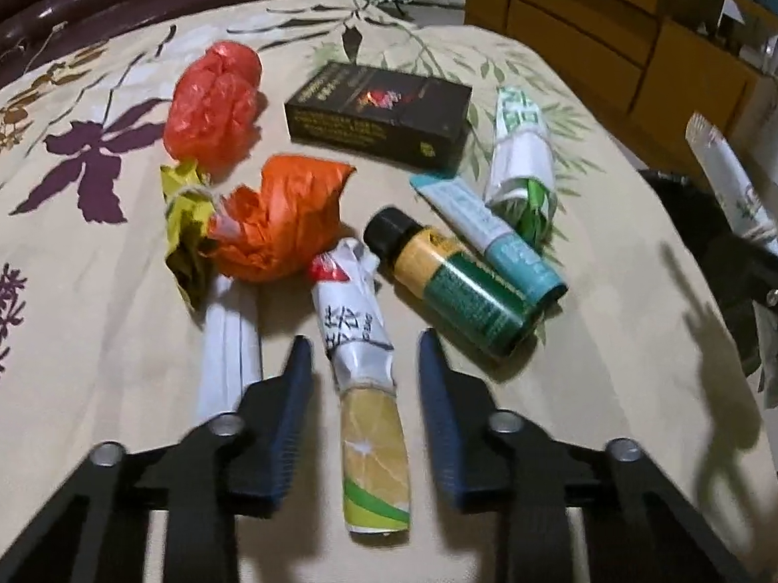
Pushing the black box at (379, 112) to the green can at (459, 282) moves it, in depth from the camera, closer
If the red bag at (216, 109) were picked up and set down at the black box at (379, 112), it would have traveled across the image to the right.
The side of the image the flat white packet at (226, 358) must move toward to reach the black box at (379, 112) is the right.
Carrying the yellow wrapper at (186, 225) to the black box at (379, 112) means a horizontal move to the right in the frame.
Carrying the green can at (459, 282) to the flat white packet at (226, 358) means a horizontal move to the left in the frame.
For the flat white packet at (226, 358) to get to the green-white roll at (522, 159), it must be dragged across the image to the right.
